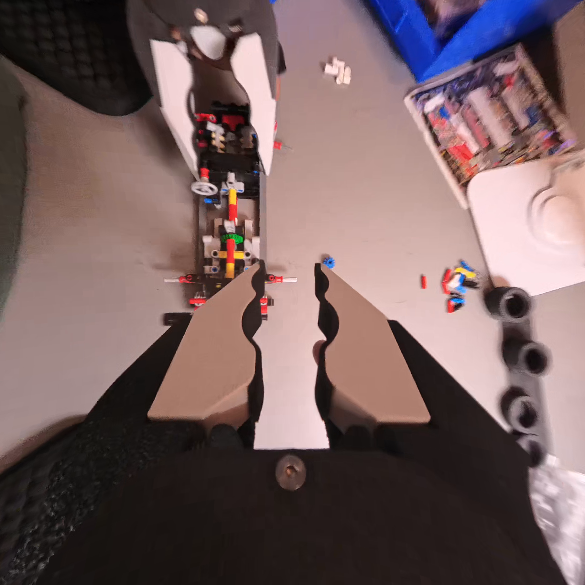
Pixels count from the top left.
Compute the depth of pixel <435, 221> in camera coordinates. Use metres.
It's about 0.32 m away.
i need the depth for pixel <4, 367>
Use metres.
About 0.25 m.
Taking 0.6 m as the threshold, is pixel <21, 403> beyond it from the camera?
No
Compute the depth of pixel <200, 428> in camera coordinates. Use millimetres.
63 mm or so.
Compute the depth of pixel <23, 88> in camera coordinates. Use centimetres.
Estimated at 27 cm.
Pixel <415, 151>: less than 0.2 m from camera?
No
